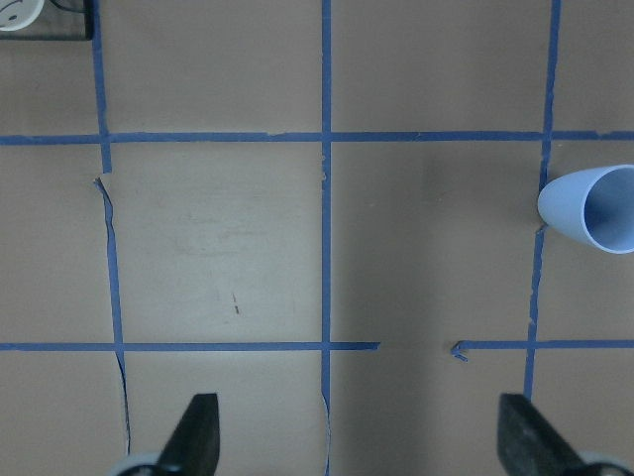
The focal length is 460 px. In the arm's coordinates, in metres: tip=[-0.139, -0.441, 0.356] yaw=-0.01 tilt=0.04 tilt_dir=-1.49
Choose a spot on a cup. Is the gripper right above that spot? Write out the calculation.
Cup: pixel (597, 222)
Going straight down, the gripper lands at: (329, 244)
Gap right in the picture ≈ 0.284 m
Gap up in the picture ≈ 0.025 m
Picture right, in the arm's axes = (cos(yaw), sin(yaw)) = (cos(-0.01), sin(-0.01)) = (1.000, -0.010)
Picture up, in the arm's axes = (-sin(yaw), cos(yaw)) = (0.010, 1.000)
Move = gap right · picture right + gap up · picture up = 0.284 · (1.000, -0.010) + 0.025 · (0.010, 1.000) = (0.284, 0.022) m
Goal = tip + move = (-0.139, -0.441) + (0.284, 0.022) = (0.145, -0.419) m
Distance to move = √(0.284² + 0.022²) = 0.285 m
Lined up (within 0.02 m)? 0.285 ≥ 0.02, so no
